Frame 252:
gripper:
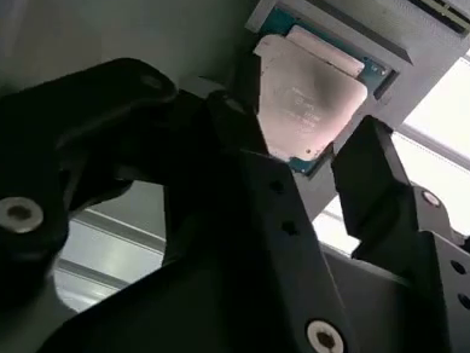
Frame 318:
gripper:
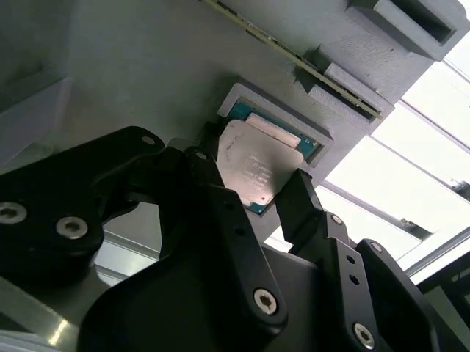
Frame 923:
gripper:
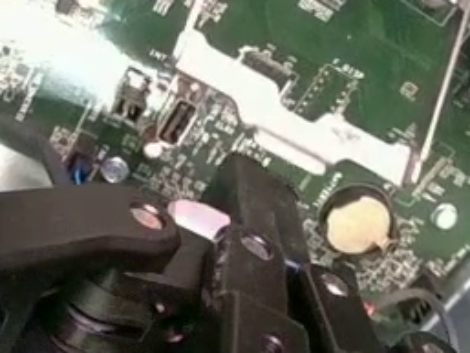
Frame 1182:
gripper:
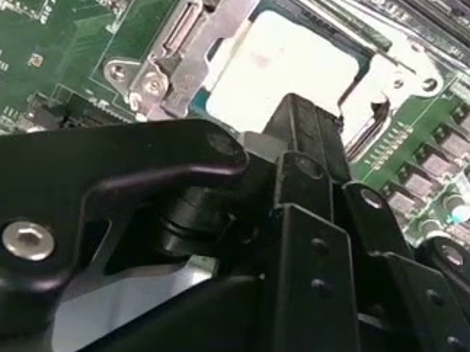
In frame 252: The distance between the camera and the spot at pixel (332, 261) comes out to 3in.
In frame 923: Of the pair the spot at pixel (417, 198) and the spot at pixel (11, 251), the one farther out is the spot at pixel (417, 198).
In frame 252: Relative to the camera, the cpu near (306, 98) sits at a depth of 6in.
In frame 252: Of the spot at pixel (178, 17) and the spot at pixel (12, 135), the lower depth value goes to the spot at pixel (12, 135).
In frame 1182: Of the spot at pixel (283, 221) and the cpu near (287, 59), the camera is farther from the cpu near (287, 59).
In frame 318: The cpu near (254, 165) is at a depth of 6in.
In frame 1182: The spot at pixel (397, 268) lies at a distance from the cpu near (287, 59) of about 4in.
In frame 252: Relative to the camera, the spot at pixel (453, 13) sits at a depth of 5in.
